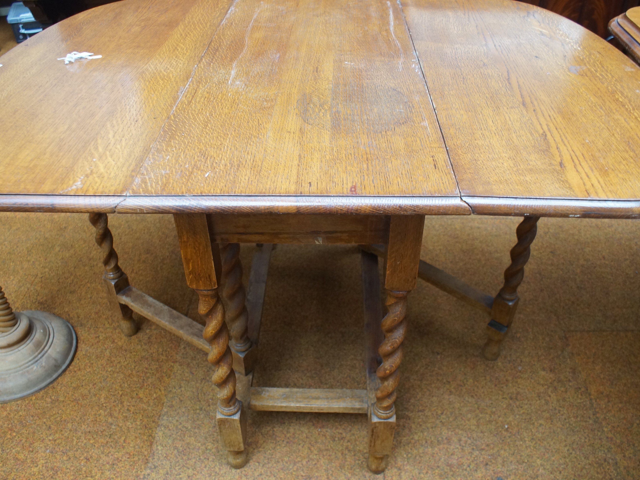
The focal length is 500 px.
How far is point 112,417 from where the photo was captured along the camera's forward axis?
1444mm

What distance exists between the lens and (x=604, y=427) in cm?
142

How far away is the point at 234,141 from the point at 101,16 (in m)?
0.93

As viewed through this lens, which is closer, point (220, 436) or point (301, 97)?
point (301, 97)

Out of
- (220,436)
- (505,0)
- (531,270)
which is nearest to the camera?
(220,436)

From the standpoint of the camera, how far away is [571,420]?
4.73ft

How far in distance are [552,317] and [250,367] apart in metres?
1.08

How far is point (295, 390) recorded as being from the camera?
1.32 metres

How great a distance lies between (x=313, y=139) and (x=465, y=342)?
1.07m

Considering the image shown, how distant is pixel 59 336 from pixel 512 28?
168cm

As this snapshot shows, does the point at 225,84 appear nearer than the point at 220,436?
Yes

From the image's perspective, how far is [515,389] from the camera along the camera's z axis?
153 cm

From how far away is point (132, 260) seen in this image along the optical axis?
2009mm

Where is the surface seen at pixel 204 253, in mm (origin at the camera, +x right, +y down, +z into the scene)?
(-219, 26, 940)

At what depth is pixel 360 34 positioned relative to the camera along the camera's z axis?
1365mm

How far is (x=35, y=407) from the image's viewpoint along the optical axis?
1.48 metres

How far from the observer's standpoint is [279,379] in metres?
1.55

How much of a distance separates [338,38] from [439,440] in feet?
3.74

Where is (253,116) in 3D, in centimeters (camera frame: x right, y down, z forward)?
(-13, -24, 97)

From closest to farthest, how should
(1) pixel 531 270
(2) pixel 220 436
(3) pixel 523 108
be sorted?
(3) pixel 523 108
(2) pixel 220 436
(1) pixel 531 270

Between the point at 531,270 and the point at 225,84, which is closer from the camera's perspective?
the point at 225,84

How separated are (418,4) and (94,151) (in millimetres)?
1154

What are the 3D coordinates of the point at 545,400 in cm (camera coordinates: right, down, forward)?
(67, 48, 150)
